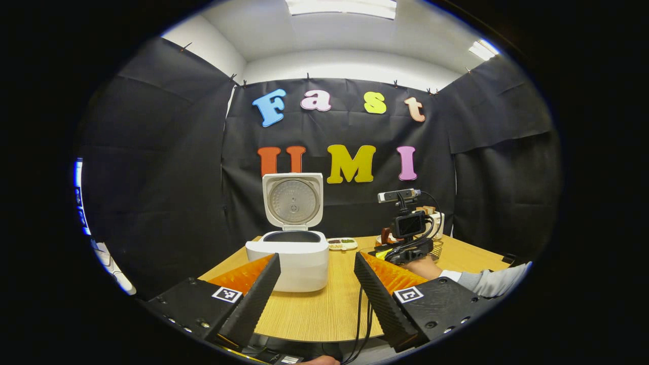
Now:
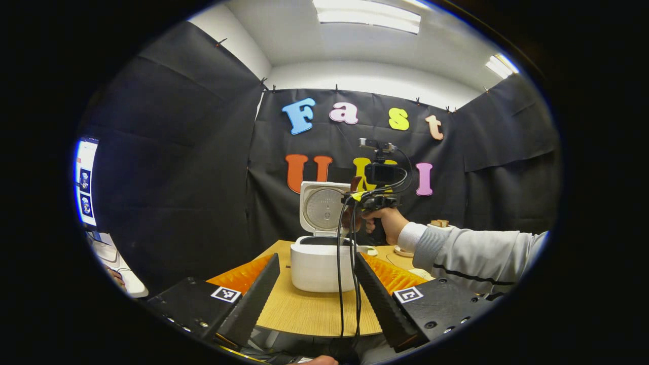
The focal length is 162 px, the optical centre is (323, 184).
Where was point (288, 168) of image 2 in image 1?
[261, 161]
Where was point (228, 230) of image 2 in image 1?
[208, 229]
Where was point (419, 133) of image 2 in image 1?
[398, 116]
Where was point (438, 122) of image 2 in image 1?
[418, 104]
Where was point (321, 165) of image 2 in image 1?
[294, 155]
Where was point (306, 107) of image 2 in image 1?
[277, 98]
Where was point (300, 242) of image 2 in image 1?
[264, 239]
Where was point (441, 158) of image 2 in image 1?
[424, 141]
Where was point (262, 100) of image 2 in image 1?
[233, 96]
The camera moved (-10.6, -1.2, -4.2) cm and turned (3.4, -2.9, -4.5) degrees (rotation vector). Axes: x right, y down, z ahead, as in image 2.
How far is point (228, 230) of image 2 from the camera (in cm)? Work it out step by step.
Match in image 1: (208, 229)
Lens distortion: too large to triangulate
Depth ≈ 81.4 cm
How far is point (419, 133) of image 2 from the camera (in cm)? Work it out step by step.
Match in image 1: (398, 116)
Lens distortion: too large to triangulate
Depth ≈ 105.2 cm
